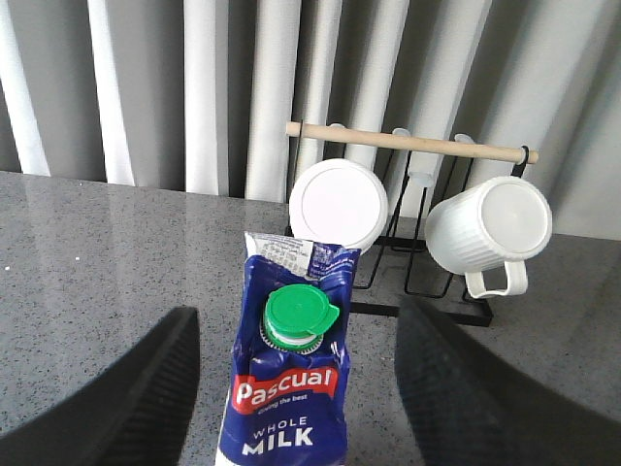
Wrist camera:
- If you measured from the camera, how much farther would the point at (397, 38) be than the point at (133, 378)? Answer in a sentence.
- Relative to the camera, the point at (397, 38) is deeper than the point at (133, 378) by 17.4 inches.
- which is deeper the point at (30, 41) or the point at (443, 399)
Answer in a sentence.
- Looking at the point at (30, 41) and the point at (443, 399), the one further back is the point at (30, 41).
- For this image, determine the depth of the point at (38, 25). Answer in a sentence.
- The point at (38, 25) has a depth from the camera of 21.8 inches.
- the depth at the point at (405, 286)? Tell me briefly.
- The point at (405, 286) is at a depth of 20.9 inches.
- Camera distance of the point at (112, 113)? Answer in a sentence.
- The camera sees the point at (112, 113) at a depth of 23.4 inches.
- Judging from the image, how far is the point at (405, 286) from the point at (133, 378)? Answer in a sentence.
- Taking depth into account, the point at (405, 286) and the point at (133, 378) are 18.7 inches apart.
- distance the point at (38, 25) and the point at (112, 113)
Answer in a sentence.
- Measured in 3D, the distance from the point at (38, 25) to the point at (112, 113) is 4.8 inches.
